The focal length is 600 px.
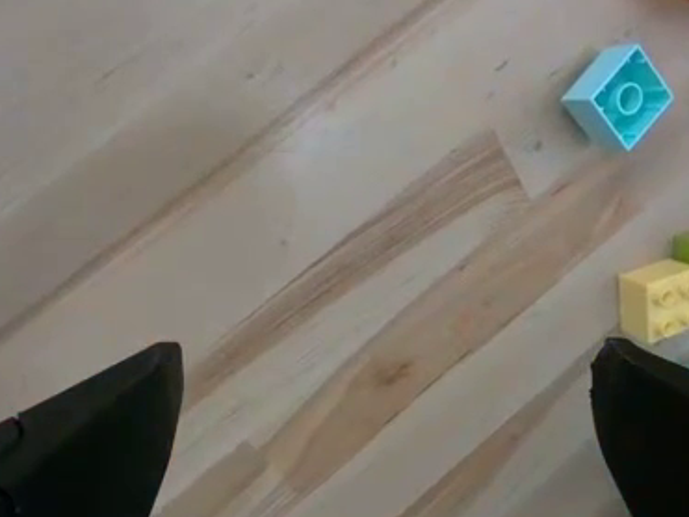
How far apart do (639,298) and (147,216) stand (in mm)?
231

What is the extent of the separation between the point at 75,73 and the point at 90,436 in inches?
6.77

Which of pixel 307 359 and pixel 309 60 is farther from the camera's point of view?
pixel 307 359

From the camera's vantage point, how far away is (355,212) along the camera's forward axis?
0.829 ft

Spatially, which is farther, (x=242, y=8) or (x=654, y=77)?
(x=654, y=77)

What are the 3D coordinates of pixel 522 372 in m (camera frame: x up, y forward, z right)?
(-0.057, 0.300, 0.088)

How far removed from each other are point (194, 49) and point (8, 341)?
0.423ft

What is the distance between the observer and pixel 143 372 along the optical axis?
0.090 m

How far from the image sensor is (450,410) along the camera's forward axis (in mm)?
291

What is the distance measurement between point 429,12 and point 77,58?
13.6cm

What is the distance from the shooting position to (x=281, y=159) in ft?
0.780

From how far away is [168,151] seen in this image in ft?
0.734

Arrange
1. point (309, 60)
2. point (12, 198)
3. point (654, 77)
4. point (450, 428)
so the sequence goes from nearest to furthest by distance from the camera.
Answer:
1. point (12, 198)
2. point (309, 60)
3. point (654, 77)
4. point (450, 428)

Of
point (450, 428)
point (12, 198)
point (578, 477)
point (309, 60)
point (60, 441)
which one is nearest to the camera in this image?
point (60, 441)

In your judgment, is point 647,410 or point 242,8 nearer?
point 647,410

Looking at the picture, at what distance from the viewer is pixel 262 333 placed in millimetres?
252

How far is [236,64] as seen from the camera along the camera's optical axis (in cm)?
22.4

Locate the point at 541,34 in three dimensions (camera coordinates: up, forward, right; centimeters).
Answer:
(9.7, 26.1, 8.5)

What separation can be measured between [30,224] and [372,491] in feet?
0.631

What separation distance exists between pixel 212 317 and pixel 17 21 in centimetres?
12.6

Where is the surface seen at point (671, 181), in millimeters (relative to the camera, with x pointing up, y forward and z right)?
(38, 301, 162)

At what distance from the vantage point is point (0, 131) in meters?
0.205

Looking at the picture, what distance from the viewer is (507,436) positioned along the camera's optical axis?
12.07 inches
